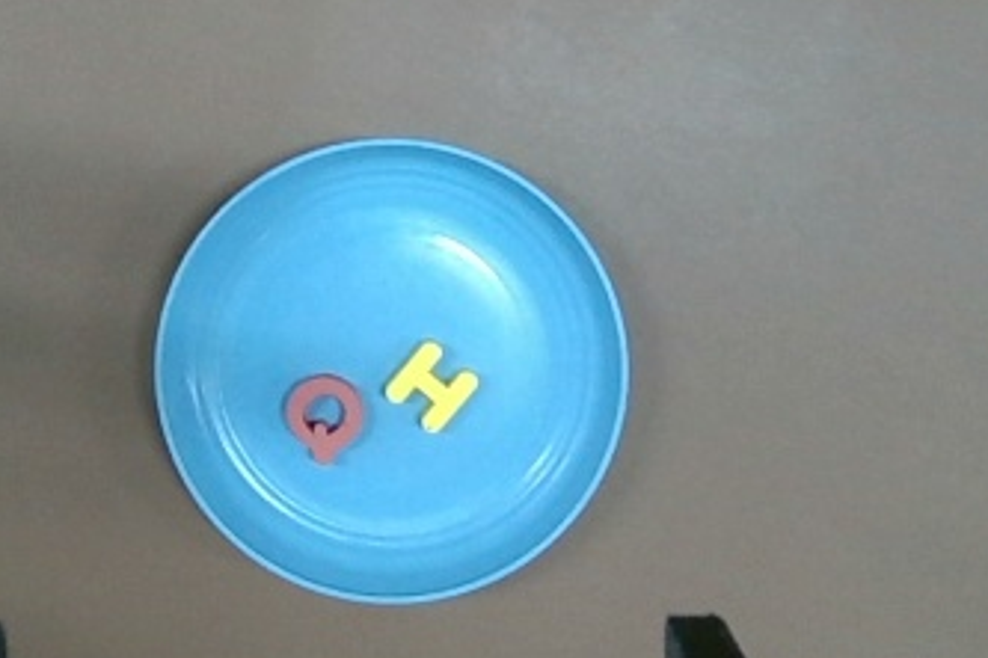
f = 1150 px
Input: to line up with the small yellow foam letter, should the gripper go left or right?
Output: right
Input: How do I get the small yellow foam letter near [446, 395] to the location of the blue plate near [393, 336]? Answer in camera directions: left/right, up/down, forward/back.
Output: 2.3 cm to the left, 2.5 cm up and 0.3 cm forward
